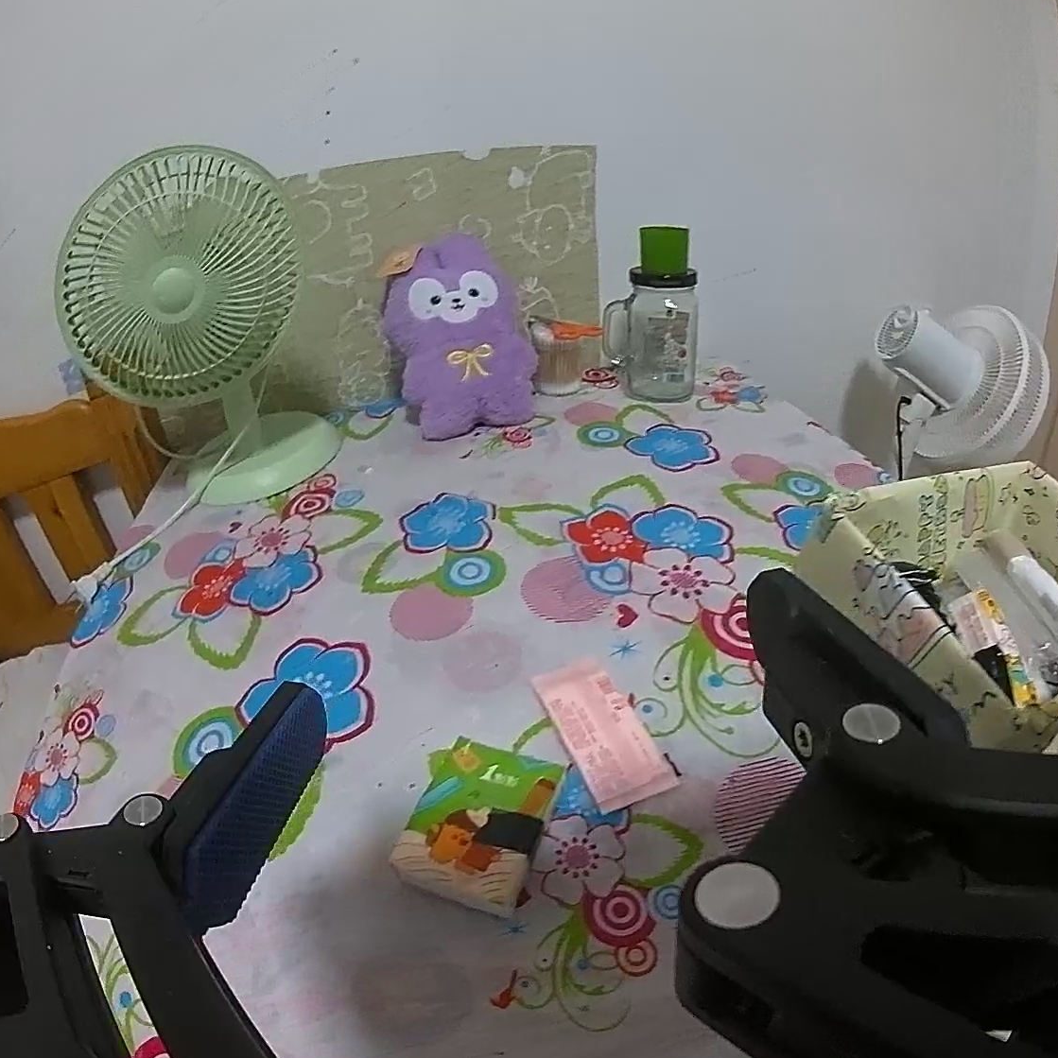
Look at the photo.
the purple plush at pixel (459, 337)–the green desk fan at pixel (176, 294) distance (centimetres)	27.3
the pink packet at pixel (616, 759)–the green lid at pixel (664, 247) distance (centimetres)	48.2
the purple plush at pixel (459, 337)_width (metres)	0.125
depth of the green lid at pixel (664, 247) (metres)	0.533
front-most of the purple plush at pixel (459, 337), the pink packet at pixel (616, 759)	pink packet
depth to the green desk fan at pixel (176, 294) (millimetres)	333
